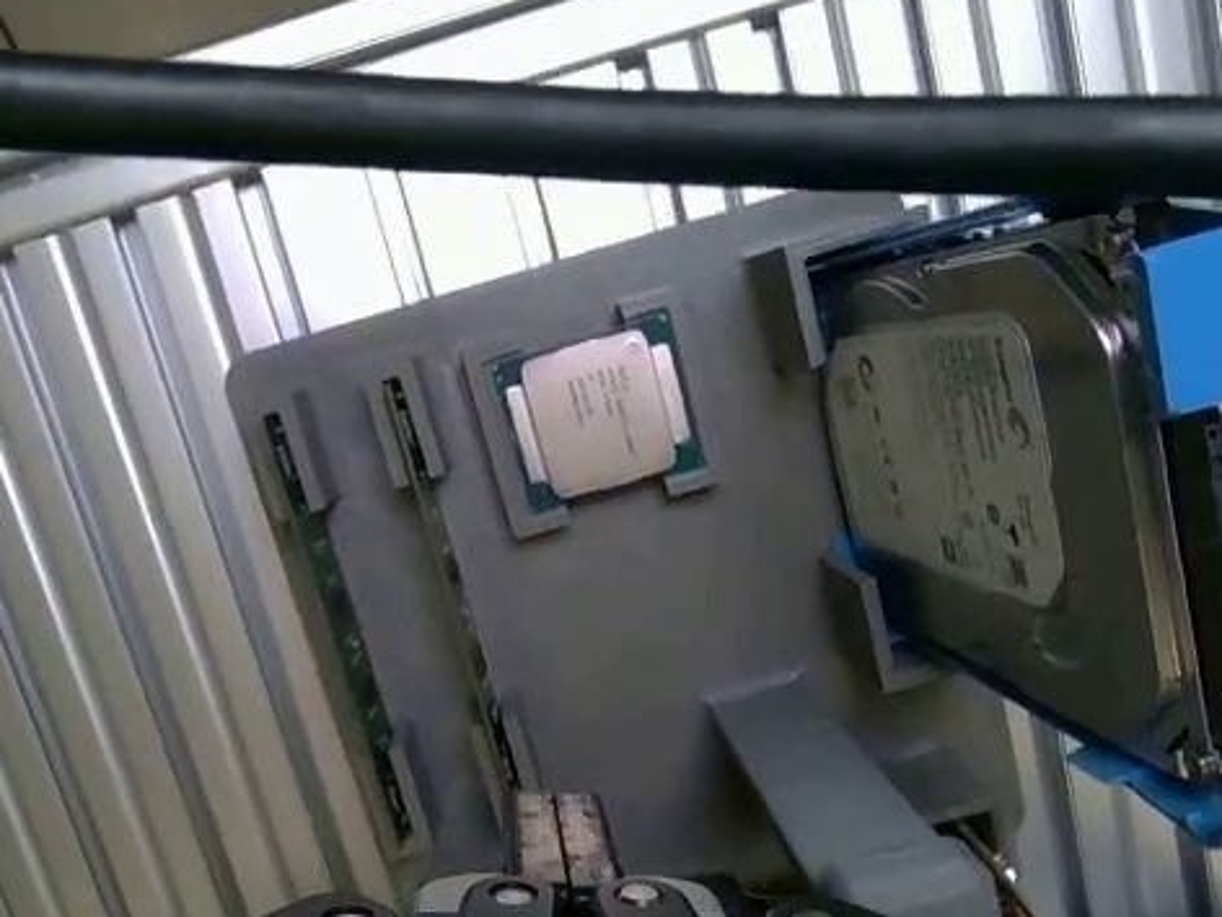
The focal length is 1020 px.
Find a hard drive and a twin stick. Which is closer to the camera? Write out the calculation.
Hard drive: at (1018, 496), depth ≈ 20.2 cm
Twin stick: at (343, 630), depth ≈ 30.7 cm
Depths: 20.2 < 30.7
Closer: hard drive
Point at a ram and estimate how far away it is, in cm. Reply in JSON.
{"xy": [467, 615], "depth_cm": 31.7}
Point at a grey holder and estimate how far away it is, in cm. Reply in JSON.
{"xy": [648, 654], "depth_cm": 32.2}
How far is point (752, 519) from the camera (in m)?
0.31
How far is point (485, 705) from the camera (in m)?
0.31
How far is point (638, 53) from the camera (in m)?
0.29
